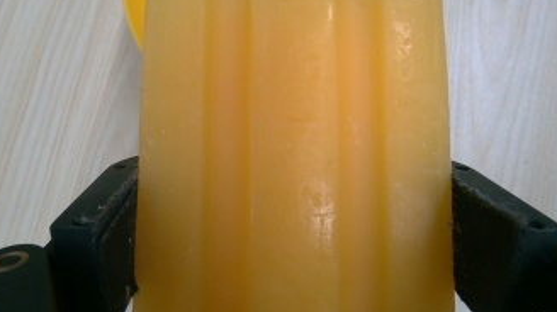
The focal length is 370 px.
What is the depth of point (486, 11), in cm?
19.2
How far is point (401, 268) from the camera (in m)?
0.076
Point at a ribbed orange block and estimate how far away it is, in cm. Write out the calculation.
Position in the image: (294, 253)
Opposite edges: (141, 165), (449, 165)
Size in the image = 449 - 141 = 308 px
Physical size ≈ 6.6 cm
Distance = focal length · physical size / size in the image = 370 · 6.6 / 308 = 7.9 cm
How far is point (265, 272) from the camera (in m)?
0.076
